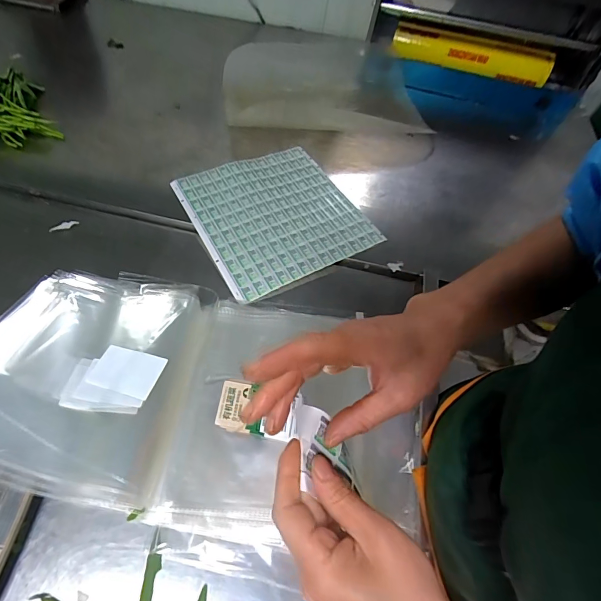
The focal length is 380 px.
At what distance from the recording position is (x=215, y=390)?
0.477 meters

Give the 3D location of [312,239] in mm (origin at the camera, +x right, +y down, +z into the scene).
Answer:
(16, -102, 647)

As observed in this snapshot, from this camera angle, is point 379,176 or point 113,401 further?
point 379,176

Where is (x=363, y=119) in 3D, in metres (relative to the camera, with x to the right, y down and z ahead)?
(0.122, -0.362, 0.779)

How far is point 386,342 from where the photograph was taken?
0.782 feet

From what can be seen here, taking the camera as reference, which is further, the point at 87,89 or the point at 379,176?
the point at 87,89

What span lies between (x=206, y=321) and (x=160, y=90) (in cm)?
55.5

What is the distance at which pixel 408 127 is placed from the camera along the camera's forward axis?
2.683ft

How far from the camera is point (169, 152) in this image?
69.7cm

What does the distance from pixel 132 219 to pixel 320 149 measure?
16.56 inches

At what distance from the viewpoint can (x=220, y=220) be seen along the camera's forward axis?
0.643 metres

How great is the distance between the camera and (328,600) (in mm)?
198

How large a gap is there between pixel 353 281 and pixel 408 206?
0.692ft

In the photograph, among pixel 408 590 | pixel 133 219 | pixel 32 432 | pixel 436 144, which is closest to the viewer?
pixel 408 590

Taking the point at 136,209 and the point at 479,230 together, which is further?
the point at 479,230

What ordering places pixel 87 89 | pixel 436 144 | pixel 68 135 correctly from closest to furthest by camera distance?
1. pixel 68 135
2. pixel 436 144
3. pixel 87 89

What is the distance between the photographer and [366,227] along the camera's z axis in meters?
0.678

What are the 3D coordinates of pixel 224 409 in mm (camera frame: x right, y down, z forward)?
(-95, 134, 460)

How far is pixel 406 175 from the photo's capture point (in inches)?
30.69

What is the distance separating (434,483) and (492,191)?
0.621m

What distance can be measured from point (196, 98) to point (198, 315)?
61.4 centimetres

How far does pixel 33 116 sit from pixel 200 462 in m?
0.719

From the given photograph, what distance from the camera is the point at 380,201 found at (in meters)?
0.733
